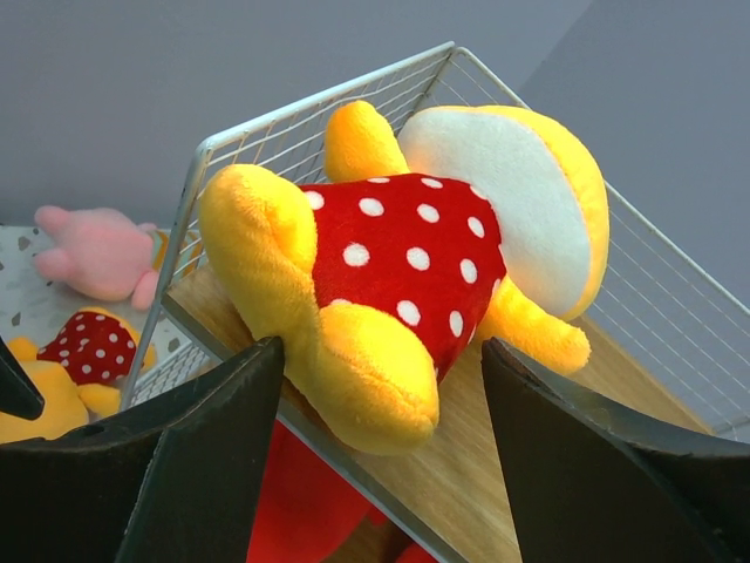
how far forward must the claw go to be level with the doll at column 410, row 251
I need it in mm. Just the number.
21
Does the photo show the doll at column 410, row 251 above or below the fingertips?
above
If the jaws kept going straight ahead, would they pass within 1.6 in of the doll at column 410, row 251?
yep
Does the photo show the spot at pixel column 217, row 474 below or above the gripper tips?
below
